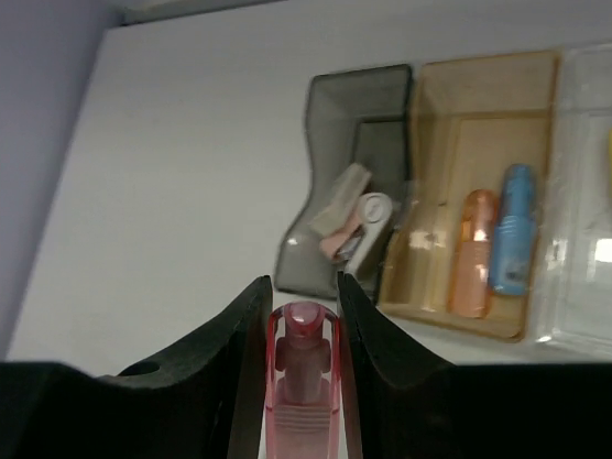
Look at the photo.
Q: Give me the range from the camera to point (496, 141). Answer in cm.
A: 29.6 cm.
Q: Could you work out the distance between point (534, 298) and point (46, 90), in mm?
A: 641 mm.
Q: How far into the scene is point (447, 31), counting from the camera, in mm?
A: 337 mm.
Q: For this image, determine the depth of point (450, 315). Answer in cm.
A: 28.8 cm.
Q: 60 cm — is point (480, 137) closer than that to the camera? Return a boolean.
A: True
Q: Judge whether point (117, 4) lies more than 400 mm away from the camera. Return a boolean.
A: True
